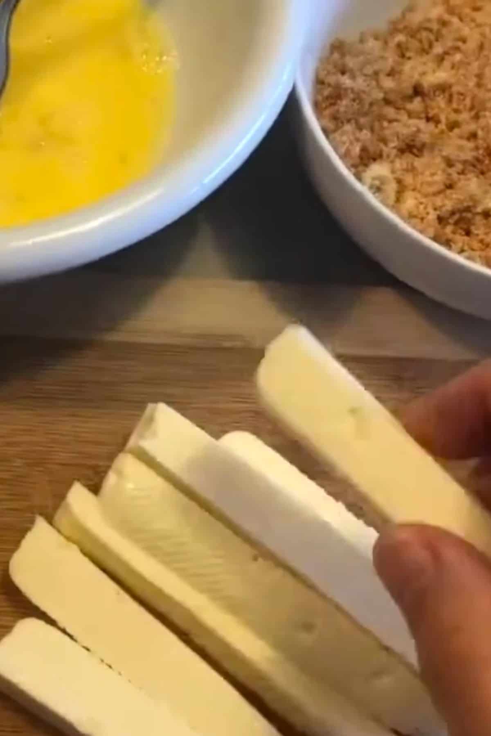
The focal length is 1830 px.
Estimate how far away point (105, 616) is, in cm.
39.3
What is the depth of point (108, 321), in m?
0.437
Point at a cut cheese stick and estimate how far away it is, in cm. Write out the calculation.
Pixel: (276, 517)
Opposite edges: (143, 415), (415, 656)
Apparent size = sqrt((415 - 143)^2 + (656 - 415)^2) = 363 px
True size ≈ 7.8 cm
Depth = focal length * true size / apparent size = 1830 * 7.8 / 363 = 39.3 cm
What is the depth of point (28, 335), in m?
0.433
